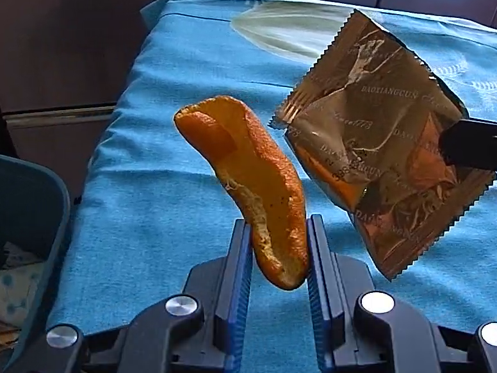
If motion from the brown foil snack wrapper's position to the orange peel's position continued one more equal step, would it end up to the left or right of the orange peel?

left

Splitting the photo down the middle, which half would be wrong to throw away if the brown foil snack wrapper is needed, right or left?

right

